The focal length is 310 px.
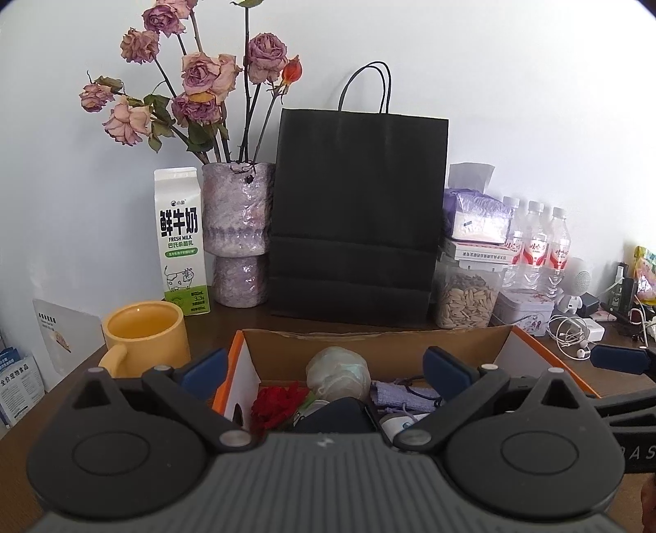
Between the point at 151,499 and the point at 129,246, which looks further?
the point at 129,246

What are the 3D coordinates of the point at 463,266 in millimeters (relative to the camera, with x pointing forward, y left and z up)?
(419, -202, 11)

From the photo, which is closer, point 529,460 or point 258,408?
point 529,460

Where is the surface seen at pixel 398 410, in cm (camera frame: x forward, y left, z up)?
(23.1, -6.0, -11.3)

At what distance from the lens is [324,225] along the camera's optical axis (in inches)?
17.73

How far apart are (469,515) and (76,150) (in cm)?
92.8

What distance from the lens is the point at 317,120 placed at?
1.358 ft

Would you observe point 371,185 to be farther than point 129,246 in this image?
No

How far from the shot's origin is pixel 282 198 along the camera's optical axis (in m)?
0.445

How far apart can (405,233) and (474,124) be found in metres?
0.271

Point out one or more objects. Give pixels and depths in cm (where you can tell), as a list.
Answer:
- open cardboard box (368, 342): 30.9 cm
- milk carton (182, 242): 42.0 cm
- yellow mug (143, 334)
- black paper bag (356, 212): 43.9 cm
- pale wrapped ball (338, 375): 26.2 cm
- purple knitted pouch (400, 395): 24.5 cm

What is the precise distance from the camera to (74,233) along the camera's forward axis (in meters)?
0.626

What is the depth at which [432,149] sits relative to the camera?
391 mm

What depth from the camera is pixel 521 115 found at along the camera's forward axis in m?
0.449

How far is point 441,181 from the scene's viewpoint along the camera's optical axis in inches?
15.70

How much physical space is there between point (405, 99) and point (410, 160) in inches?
6.53

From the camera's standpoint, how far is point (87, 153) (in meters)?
0.555

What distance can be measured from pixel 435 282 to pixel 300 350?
27.7cm
